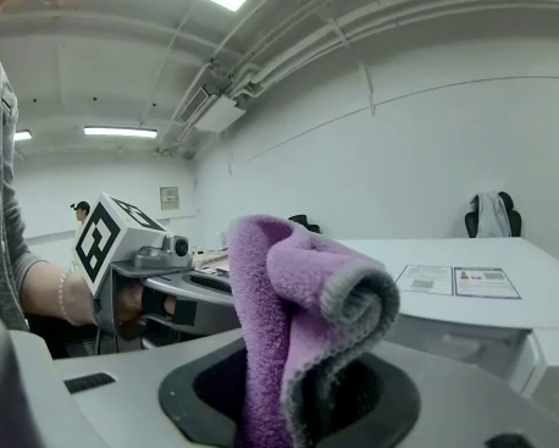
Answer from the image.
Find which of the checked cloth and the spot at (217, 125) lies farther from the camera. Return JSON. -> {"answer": null}
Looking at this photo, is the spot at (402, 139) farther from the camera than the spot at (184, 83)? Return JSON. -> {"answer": false}
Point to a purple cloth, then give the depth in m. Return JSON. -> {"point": [297, 331], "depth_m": 0.07}
